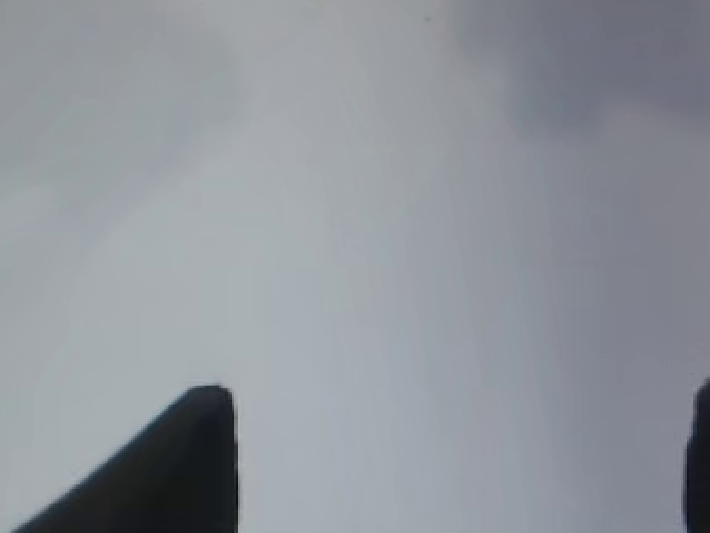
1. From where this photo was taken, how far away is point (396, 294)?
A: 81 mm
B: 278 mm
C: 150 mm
B
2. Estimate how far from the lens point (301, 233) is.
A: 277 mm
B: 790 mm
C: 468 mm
A
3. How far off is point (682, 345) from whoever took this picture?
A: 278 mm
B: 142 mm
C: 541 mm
A
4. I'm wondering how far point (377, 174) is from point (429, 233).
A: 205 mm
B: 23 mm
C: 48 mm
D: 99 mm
B
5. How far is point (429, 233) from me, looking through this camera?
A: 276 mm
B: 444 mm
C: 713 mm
A
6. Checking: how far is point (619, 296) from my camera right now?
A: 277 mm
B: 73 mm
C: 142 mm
A
